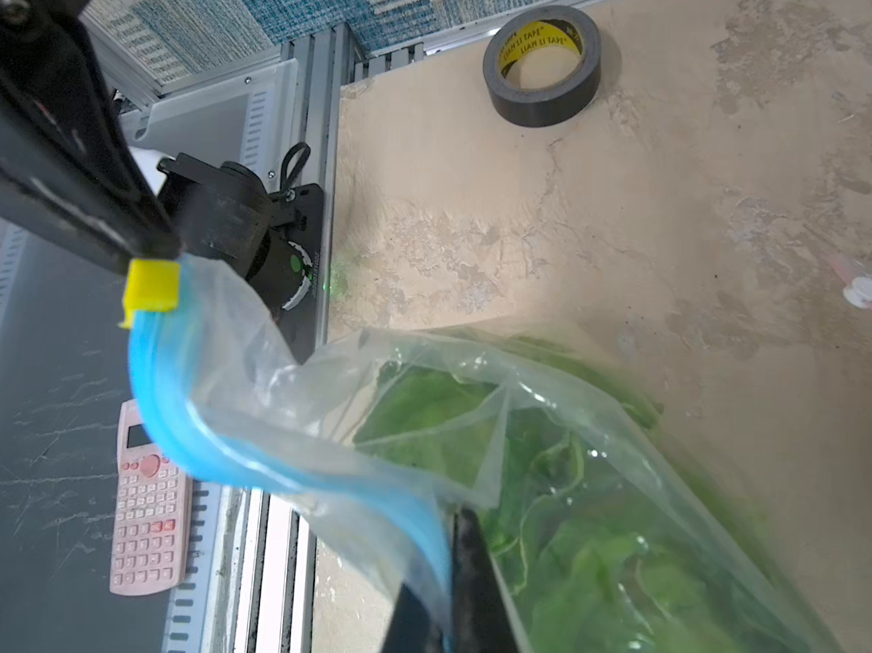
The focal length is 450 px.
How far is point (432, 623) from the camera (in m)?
0.071
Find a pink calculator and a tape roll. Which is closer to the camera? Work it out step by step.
Pink calculator: pixel (151, 521), depth ≈ 39.0 cm
Tape roll: pixel (549, 25), depth ≈ 43.2 cm
Comparison: 39.0 < 43.2
Answer: pink calculator
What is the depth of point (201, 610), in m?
0.365
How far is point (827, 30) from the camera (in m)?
0.371
